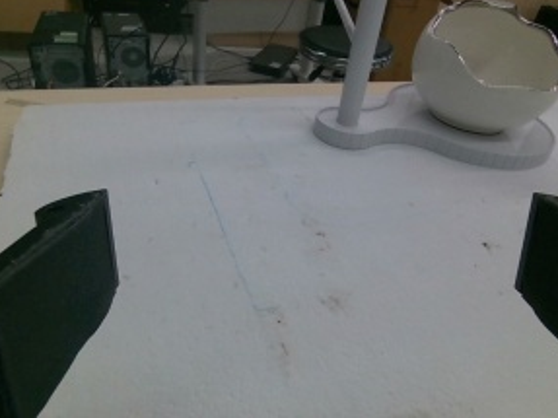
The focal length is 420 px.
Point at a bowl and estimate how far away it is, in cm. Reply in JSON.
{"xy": [490, 63], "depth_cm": 43.5}
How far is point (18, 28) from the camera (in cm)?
202.8
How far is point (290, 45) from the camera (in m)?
2.526
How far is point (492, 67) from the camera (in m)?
0.435
